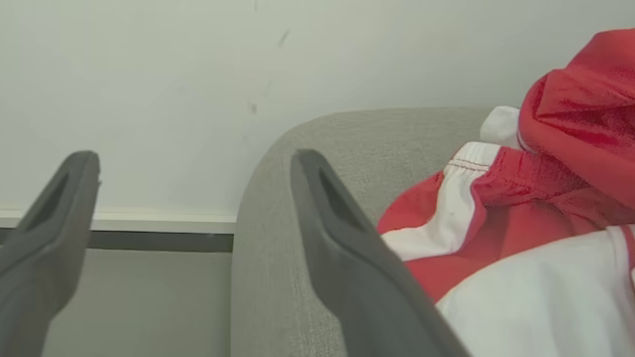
> How far away does the spot at (629, 278) sit from the point where this was shot (cm)? Just the number.
21.8
> How far away does the spot at (164, 179) sit from the point where this was shot (cm)? Just the number.
61.6
> How far away does the spot at (404, 206) sit from the point where this was shot (cm)? Just the number.
29.1
> How far away does the spot at (477, 73) sit from the point where this was shot (cm)? Just the number.
57.3
> How far away does the spot at (35, 261) sit from the point where this was shot (cm)? Just the number.
7.4
